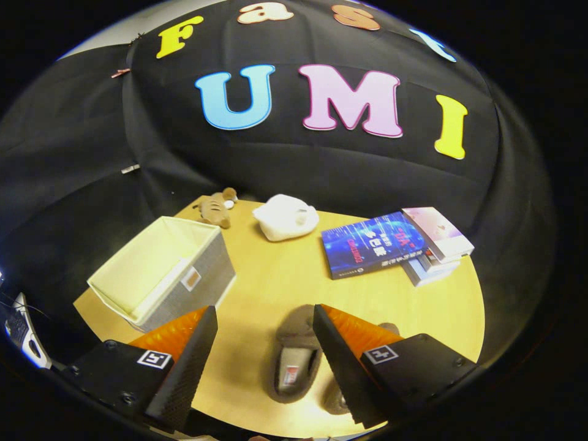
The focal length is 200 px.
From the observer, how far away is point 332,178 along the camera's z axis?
29.36 inches

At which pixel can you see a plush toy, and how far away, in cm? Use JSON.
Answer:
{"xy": [216, 207], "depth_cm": 67.8}

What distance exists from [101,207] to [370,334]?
3.637 feet

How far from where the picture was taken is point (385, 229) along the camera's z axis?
0.52 metres

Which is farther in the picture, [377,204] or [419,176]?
[377,204]

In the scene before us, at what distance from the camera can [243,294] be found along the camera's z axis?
430mm

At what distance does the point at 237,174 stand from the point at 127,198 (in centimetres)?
62.2

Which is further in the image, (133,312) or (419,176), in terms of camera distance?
(419,176)

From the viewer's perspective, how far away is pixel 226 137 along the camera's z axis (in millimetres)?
729

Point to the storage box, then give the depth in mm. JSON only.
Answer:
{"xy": [168, 272], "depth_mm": 471}

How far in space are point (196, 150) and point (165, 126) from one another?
246mm

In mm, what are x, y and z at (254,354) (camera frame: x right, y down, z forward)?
(-65, 297, 299)

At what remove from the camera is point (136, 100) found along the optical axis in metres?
0.62

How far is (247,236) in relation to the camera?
0.62 metres

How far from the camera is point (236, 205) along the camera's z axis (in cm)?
80.8

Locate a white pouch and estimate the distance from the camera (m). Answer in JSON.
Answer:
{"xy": [286, 217], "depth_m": 0.550}

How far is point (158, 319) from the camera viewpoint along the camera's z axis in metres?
0.22

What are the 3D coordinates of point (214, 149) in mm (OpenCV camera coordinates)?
(-333, -359, 777)

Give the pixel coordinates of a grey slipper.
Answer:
(297, 361)

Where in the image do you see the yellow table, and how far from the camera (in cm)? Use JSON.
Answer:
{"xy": [272, 288], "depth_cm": 44.9}

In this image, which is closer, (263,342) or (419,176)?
(263,342)

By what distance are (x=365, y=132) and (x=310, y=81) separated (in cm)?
27.7
